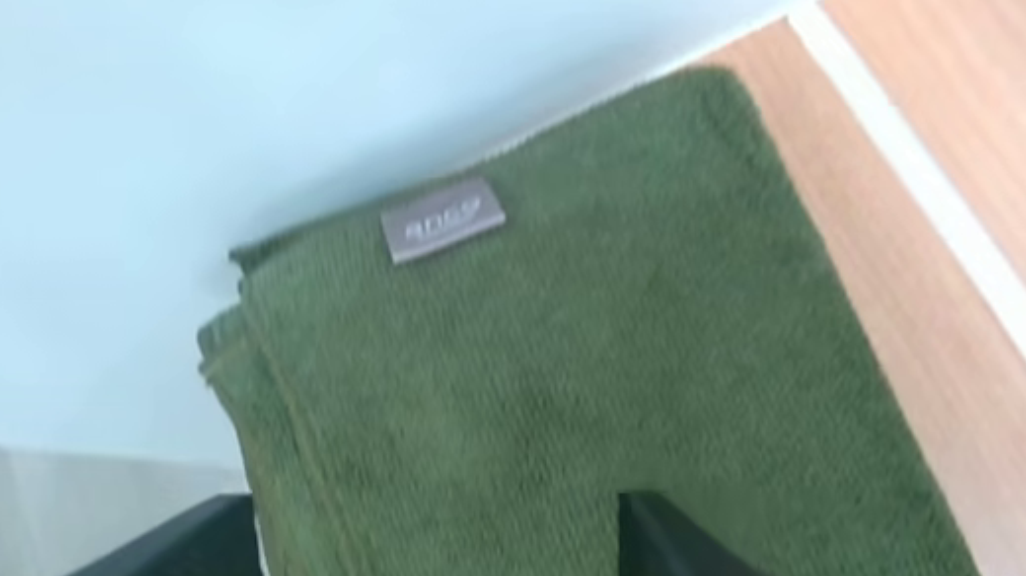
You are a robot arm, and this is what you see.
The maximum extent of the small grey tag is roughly 33 millimetres.
